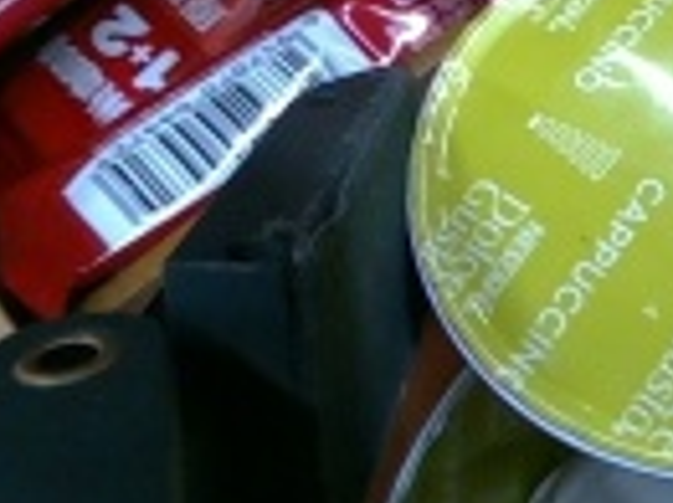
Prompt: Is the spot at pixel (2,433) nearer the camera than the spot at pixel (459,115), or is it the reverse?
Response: The spot at pixel (2,433), it seems.

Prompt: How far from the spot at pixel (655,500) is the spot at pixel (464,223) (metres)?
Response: Roughly 0.037 meters.

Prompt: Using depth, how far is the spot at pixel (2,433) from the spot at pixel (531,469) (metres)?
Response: 0.070 meters

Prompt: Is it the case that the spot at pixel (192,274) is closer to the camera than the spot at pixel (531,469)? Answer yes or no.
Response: Yes.

